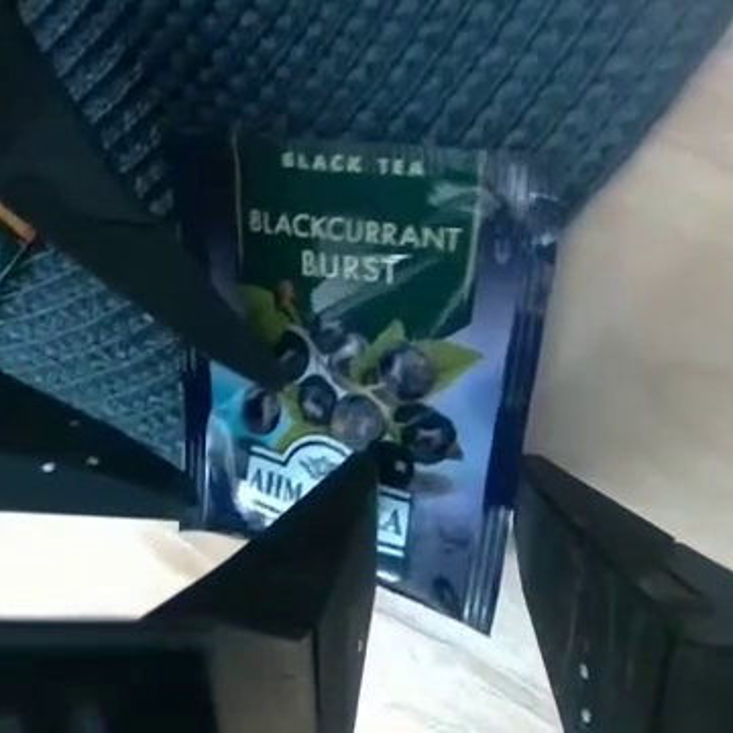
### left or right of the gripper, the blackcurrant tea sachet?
left

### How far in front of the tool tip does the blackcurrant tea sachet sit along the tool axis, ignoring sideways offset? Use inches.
approximately 0.4 inches

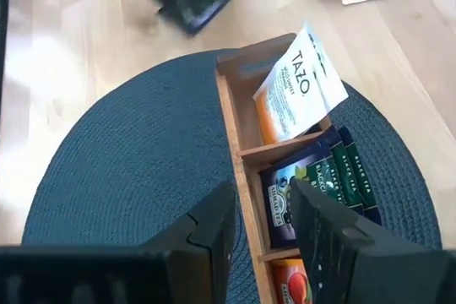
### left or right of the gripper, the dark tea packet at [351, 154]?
right

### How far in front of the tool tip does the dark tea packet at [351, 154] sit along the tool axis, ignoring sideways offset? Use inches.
approximately 2.5 inches

